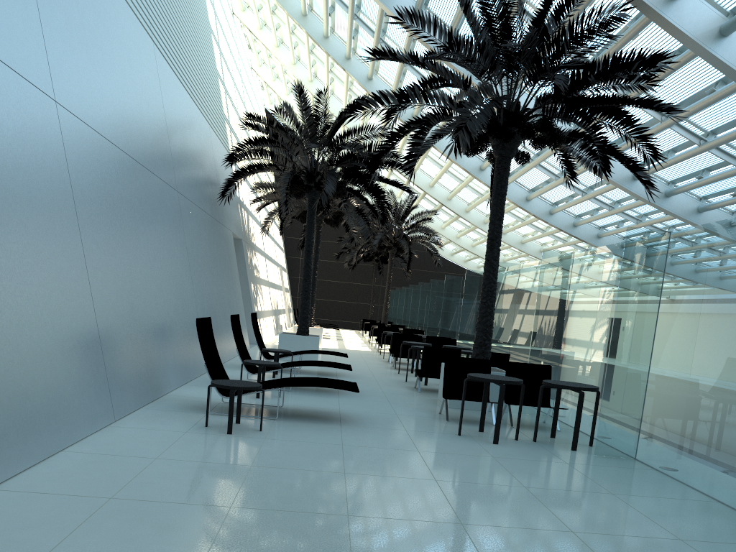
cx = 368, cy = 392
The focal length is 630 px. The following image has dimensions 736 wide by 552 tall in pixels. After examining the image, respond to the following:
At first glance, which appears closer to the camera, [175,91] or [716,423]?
[716,423]

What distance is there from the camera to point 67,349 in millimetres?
5768

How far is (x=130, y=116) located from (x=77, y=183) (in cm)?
287

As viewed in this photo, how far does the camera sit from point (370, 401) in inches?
395

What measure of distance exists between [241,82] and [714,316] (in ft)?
80.1

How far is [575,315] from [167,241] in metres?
6.51

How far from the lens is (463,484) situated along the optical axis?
556cm

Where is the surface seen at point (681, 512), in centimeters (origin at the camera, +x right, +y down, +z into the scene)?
(267, 102, 535)

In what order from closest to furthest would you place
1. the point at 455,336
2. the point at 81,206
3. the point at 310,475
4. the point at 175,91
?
1. the point at 310,475
2. the point at 81,206
3. the point at 175,91
4. the point at 455,336

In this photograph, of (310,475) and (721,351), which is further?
(721,351)

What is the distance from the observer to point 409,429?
7.94m

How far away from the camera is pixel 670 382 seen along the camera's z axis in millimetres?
6818

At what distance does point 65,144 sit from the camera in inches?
251

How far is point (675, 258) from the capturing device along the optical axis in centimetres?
692

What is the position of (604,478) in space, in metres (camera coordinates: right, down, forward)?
(2.38, 0.86, 6.32)

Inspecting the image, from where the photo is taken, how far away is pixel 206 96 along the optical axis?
635 inches

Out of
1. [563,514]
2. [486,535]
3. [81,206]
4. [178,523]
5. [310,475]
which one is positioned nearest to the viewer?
[178,523]

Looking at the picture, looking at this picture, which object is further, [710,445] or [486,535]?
[710,445]

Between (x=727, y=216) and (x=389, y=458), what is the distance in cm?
1427

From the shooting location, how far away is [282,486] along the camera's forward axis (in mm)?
4973

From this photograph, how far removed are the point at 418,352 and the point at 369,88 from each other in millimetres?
11261

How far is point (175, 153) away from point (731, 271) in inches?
371

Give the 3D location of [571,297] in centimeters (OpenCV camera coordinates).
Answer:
(320, -150, 986)
